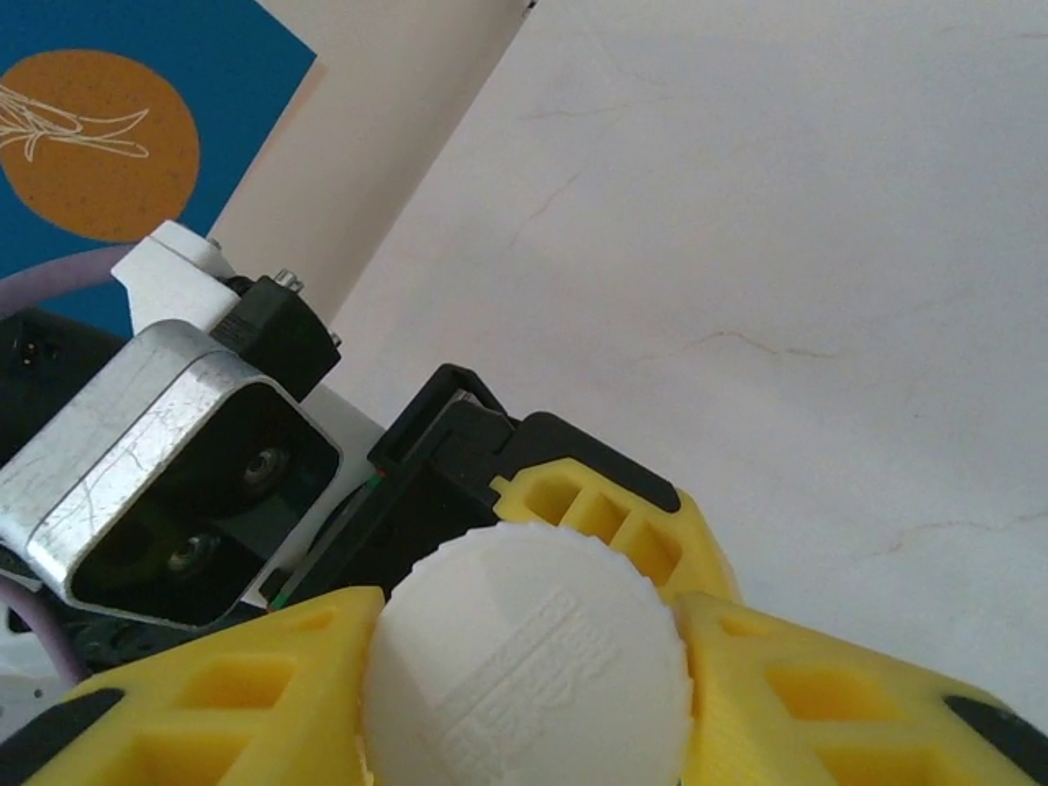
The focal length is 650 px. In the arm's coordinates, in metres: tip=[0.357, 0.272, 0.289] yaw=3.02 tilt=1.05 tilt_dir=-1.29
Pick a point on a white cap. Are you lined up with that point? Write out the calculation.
White cap: pixel (529, 664)
Where the gripper would land, going straight down: (530, 623)
Offset right in the picture: about 0.010 m
Offset up in the picture: about -0.006 m
Picture right, in the arm's axes = (cos(yaw), sin(yaw)) = (cos(3.02), sin(3.02)) = (-0.993, 0.121)
Picture up, in the arm's axes = (-sin(yaw), cos(yaw)) = (-0.121, -0.993)
Move = offset right * picture right + offset up * picture up = 0.010 * (-0.993, 0.121) + (-0.006) * (-0.121, -0.993) = (-0.009, 0.007) m
New position = tip + move = (0.357, 0.272) + (-0.009, 0.007) = (0.348, 0.279) m
Distance to move = sqrt((-0.009)^2 + 0.007^2) = 0.011 m
Lined up (within 0.02 m)? 0.011 < 0.02, so yes
